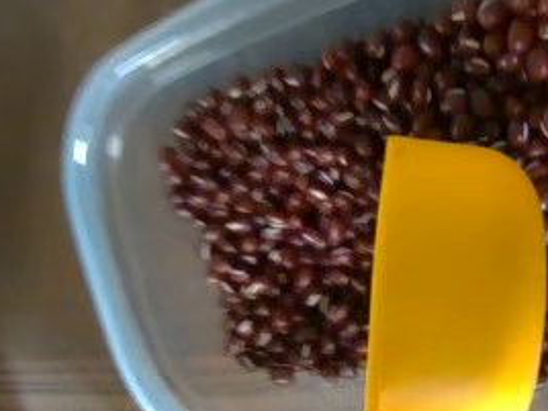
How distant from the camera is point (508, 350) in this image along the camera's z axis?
0.302 feet

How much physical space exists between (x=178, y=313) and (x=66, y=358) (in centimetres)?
15.4

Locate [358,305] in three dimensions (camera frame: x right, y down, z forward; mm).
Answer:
(24, 28, 183)

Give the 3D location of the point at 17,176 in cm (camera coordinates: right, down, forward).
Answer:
(-11.6, -1.2, 33.0)

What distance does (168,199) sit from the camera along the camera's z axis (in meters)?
0.205

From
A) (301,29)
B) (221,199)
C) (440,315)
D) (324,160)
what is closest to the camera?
(440,315)

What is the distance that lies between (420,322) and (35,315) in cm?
28.6

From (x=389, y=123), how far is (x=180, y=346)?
90 millimetres

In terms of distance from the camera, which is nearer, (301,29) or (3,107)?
(301,29)

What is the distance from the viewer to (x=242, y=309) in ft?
0.681

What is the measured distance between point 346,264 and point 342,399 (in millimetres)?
40

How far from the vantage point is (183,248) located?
20.7 centimetres

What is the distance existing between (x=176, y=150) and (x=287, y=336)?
64mm

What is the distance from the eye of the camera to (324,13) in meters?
0.154

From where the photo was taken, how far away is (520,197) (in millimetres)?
100

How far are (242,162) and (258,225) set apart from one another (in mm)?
19

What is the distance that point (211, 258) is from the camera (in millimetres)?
210

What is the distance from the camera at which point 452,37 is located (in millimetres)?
158

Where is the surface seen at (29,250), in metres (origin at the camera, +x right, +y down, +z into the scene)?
(-0.113, 0.022, 0.334)

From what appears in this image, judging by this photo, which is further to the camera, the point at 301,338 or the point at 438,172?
the point at 301,338

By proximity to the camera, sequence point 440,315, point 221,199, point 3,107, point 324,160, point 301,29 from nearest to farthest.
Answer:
point 440,315
point 301,29
point 324,160
point 221,199
point 3,107

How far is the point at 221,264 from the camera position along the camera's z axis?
208mm

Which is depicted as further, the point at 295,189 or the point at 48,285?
the point at 48,285
